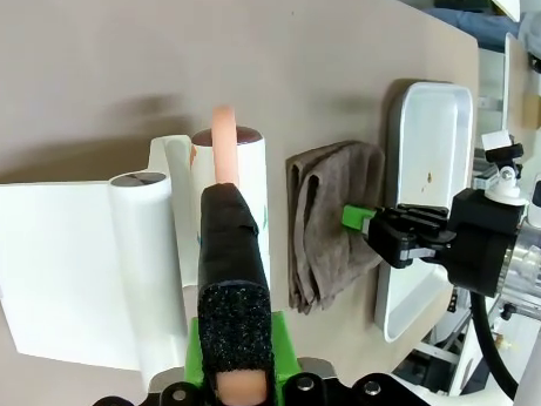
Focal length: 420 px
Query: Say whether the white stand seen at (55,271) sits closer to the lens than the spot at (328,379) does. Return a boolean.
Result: False
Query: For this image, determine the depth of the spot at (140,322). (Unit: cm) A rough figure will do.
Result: About 17 centimetres.
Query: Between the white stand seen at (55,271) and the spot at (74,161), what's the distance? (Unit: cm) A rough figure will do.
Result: About 7 centimetres.
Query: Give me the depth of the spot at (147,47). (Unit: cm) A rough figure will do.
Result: About 24 centimetres.
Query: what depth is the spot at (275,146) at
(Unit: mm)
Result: About 351 millimetres.
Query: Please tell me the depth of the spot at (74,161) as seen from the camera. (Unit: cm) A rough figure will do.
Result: About 22 centimetres.
